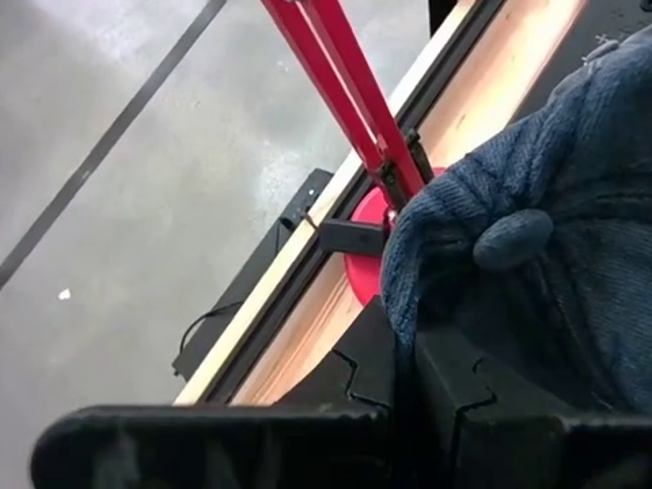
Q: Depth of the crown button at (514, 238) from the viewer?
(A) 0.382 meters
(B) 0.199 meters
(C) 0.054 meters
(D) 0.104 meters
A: (D)
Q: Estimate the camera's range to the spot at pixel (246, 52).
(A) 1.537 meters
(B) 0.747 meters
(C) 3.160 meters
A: (A)
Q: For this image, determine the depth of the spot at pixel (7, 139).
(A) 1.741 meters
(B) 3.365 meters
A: (A)
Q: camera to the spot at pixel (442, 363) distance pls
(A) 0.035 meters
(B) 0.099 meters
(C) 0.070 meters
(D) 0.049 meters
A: (C)
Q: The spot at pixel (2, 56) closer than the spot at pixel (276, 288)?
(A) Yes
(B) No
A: (B)
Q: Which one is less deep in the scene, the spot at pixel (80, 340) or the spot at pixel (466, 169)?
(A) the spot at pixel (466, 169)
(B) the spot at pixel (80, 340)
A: (A)
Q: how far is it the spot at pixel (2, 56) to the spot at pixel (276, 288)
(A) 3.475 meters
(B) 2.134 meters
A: (B)
